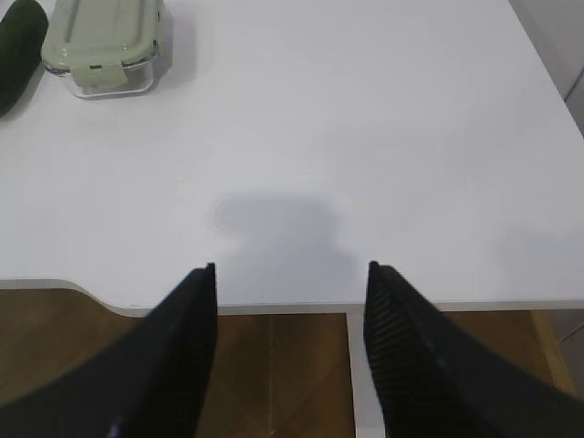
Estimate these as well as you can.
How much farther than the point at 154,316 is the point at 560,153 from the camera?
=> About 0.314 metres.
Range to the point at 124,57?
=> Close to 0.403 metres.
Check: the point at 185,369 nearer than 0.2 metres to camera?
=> yes
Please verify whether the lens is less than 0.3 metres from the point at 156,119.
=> no
